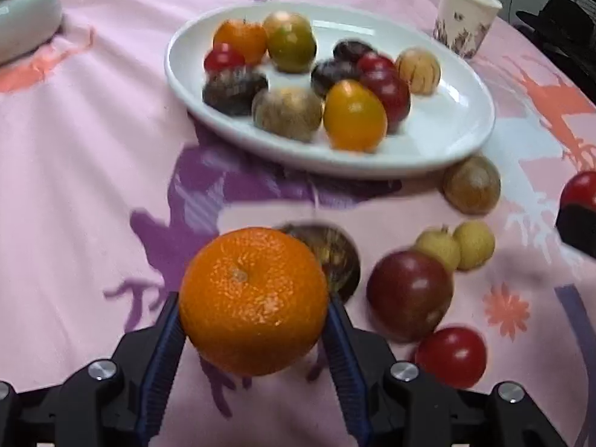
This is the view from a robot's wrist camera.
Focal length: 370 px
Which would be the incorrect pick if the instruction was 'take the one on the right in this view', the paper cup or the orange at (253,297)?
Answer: The orange.
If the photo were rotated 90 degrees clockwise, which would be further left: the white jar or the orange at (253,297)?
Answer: The orange.
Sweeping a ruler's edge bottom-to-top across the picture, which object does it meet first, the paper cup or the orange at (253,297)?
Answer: The orange.
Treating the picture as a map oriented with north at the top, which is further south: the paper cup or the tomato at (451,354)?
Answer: The tomato.
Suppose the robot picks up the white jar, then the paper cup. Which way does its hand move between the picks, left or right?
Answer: Right.
